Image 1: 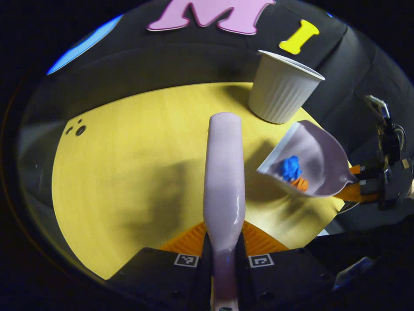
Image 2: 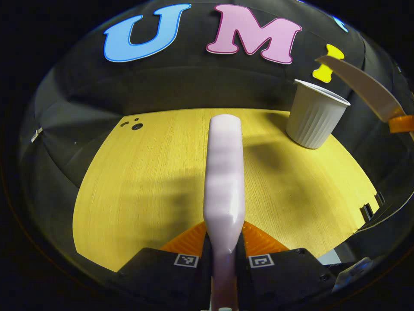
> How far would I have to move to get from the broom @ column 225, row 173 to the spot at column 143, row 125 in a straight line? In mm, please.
526 mm
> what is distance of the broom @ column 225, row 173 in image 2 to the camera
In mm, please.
112 mm
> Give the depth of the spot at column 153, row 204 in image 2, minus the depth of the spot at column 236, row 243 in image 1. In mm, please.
182 mm
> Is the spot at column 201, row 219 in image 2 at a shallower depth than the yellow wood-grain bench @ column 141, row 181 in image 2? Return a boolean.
True
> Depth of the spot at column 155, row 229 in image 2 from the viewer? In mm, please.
230 mm
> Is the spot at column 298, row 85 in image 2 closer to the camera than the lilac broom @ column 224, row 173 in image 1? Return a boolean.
False
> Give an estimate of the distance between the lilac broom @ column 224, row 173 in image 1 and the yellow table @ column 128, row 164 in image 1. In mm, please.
270 mm
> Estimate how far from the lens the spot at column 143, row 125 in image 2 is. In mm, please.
527 mm
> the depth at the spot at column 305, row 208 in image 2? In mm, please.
245 mm
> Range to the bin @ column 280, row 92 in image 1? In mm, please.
305 mm
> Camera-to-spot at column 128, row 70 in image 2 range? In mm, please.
383 mm
